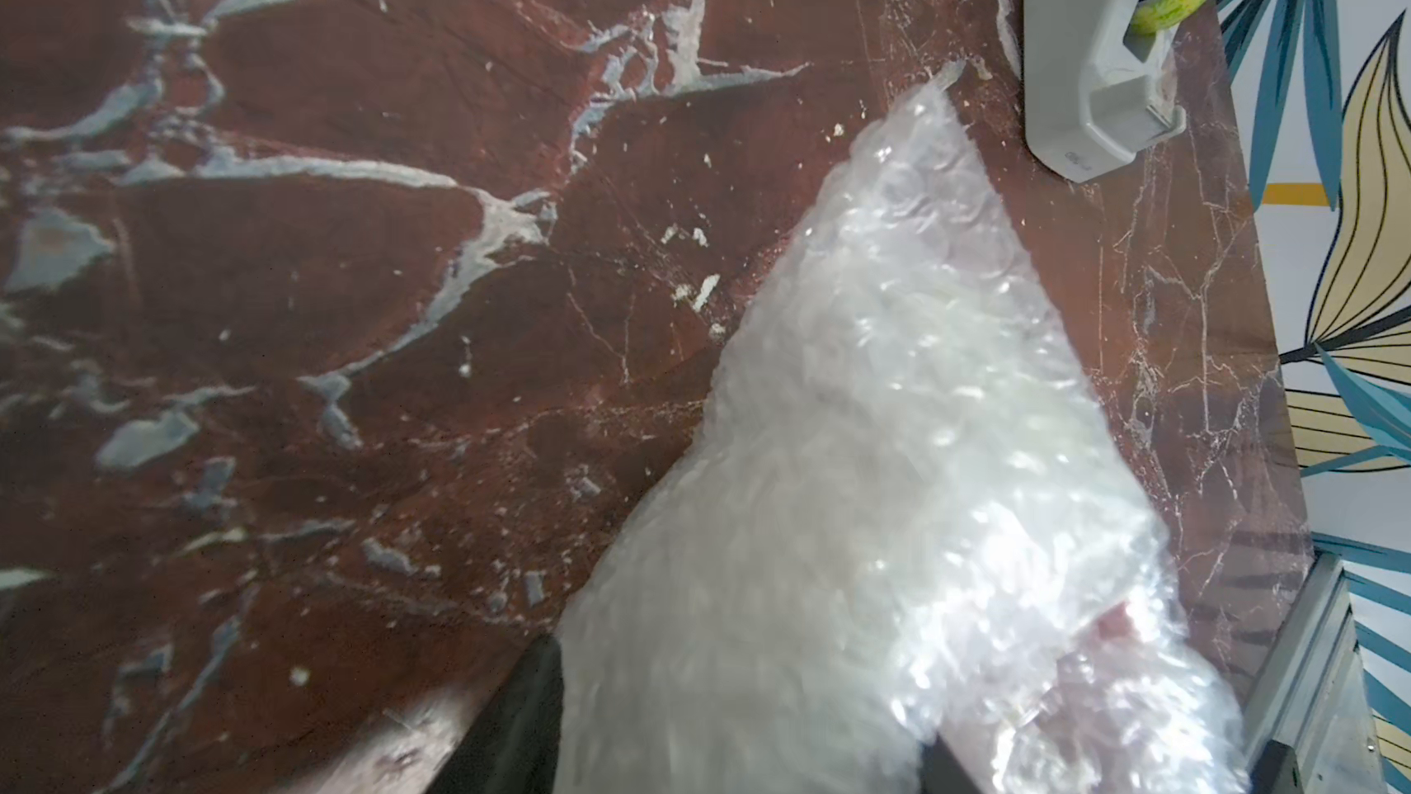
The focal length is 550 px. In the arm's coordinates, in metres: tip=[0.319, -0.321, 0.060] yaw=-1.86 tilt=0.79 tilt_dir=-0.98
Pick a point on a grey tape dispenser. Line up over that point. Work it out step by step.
Grey tape dispenser: at (1105, 19)
Where the gripper would land: (592, 584)
Offset right in the picture ≈ 0.205 m
Offset up in the picture ≈ 0.189 m
Picture right, in the arm's axes = (cos(yaw), sin(yaw)) = (cos(-1.86), sin(-1.86)) = (-0.285, -0.958)
Picture up, in the arm's axes = (-sin(yaw), cos(yaw)) = (0.958, -0.285)
Move = offset right · picture right + offset up · picture up = 0.205 · (-0.285, -0.958) + 0.189 · (0.958, -0.285) = (0.123, -0.250) m
New position = tip + move = (0.319, -0.321) + (0.123, -0.250) = (0.442, -0.571) m
Length of the move = √(0.123² + (-0.250)²) = 0.279 m
Lined up already (within 0.02 m)? 0.279 ≥ 0.02, so no
